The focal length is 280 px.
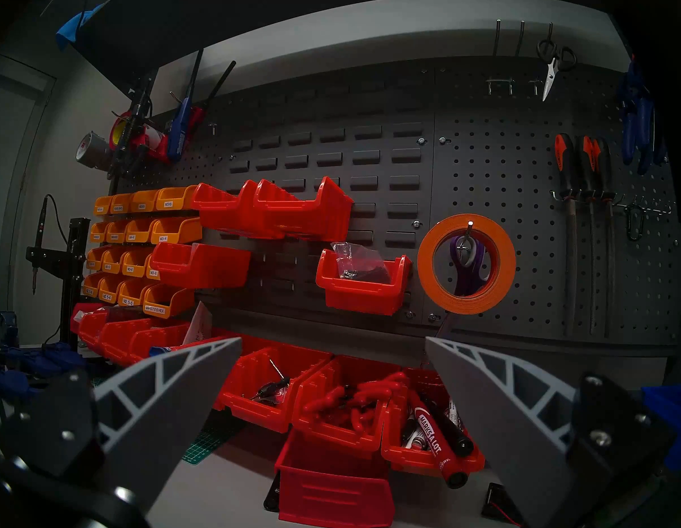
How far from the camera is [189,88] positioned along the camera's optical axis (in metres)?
0.539

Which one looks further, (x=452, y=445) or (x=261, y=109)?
(x=261, y=109)

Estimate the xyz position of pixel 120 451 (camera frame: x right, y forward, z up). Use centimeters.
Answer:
(-4.8, 4.7, -4.1)

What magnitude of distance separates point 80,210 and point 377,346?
4.686 ft

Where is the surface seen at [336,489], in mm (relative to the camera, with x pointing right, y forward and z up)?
(-4, 263, -241)

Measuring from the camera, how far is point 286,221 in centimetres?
37.4

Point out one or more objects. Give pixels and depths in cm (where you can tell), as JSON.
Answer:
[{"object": "pegboard", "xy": [525, 166], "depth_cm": 41.6}, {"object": "purple-handled scissors", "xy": [465, 281], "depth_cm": 36.7}, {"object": "ring", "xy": [427, 268]}]

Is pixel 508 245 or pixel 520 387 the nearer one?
pixel 520 387

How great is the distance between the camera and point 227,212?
397mm

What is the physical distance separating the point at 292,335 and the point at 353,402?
21.8cm

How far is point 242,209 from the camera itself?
1.284 feet

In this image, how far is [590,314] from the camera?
1.165 feet

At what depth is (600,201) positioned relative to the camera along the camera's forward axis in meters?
0.356

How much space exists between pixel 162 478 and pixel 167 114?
952 mm

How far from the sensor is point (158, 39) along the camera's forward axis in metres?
0.621

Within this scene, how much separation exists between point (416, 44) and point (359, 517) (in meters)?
0.912

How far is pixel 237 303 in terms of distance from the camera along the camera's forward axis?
1.849 ft

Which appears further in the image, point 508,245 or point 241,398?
point 241,398
